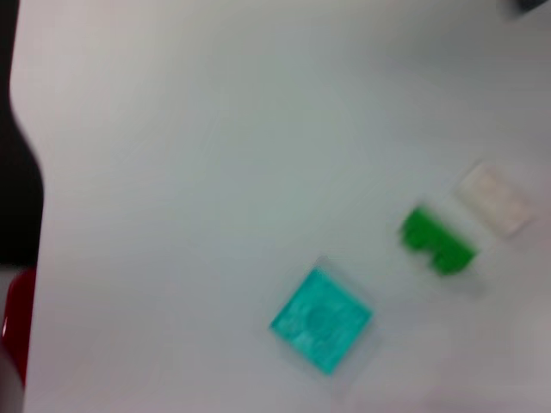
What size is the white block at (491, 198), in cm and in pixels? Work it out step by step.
Actual span ≈ 3.4 cm
Edges: (465, 173), (522, 227)
Span in pixels = √((522 - 465)² + (227 - 173)²) = 79 px
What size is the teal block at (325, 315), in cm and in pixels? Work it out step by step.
Actual span ≈ 3.3 cm
Edges: (297, 351), (346, 290)
Span in pixels = √((346 - 297)² + (351 - 290)²) = 78 px
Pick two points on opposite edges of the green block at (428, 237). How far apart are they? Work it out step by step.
Actual span ≈ 3.1 cm
Edges: (406, 218), (464, 268)
Span in pixels = √((464 - 406)² + (268 - 218)²) = 77 px
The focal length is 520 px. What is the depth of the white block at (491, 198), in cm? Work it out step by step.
Distance = focal length · actual span / span in pixels = 520 · 3.4 / 79 = 22.4 cm
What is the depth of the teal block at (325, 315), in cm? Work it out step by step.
Distance = focal length · actual span / span in pixels = 520 · 3.3 / 78 = 22.0 cm
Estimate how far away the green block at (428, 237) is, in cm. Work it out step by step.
Distance = focal length · actual span / span in pixels = 520 · 3.1 / 77 = 20.9 cm
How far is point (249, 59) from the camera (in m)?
0.26
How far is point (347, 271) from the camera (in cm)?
23.4
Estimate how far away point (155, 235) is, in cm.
24.2
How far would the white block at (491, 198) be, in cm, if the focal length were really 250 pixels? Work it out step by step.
Distance = focal length · actual span / span in pixels = 250 · 3.4 / 79 = 10.8 cm
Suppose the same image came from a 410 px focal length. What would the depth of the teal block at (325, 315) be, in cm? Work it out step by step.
Distance = focal length · actual span / span in pixels = 410 · 3.3 / 78 = 17.3 cm
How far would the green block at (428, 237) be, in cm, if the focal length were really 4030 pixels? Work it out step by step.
Distance = focal length · actual span / span in pixels = 4030 · 3.1 / 77 = 162.2 cm
